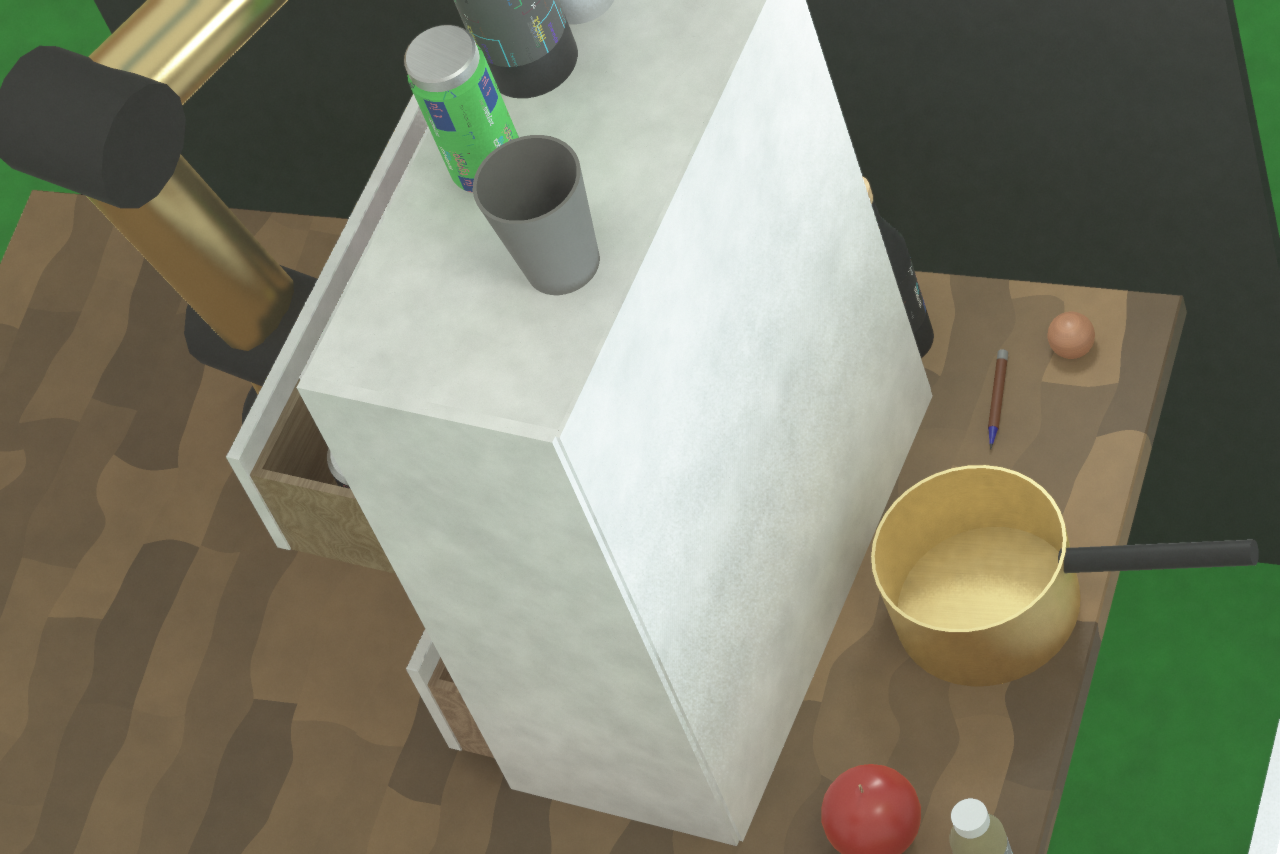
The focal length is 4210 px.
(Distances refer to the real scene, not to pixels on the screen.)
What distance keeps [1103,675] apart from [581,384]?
5.225ft

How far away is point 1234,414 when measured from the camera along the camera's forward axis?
14.458ft

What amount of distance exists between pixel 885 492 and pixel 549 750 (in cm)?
40.6

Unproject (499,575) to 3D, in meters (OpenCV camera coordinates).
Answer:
(-0.112, 0.118, 3.351)

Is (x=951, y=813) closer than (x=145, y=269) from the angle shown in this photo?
Yes

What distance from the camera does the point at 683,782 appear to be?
3552 millimetres

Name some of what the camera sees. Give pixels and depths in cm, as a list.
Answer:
- cup (540,211): 320.8 cm
- pen (997,395): 380.9 cm

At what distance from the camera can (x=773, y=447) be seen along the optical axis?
3.512 meters

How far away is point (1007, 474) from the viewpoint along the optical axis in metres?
3.660

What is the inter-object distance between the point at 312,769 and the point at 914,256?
36.73 inches

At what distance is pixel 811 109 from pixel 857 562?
1.598 ft

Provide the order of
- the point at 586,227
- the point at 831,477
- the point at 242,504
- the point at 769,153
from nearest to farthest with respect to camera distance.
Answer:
the point at 586,227 → the point at 769,153 → the point at 831,477 → the point at 242,504

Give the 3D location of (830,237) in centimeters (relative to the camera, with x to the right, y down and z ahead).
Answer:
(16.0, -15.9, 353.7)

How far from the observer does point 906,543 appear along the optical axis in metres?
3.707

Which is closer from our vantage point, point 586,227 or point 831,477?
point 586,227

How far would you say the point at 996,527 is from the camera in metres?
3.736

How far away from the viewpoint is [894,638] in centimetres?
370.1

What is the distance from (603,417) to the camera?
10.463 feet
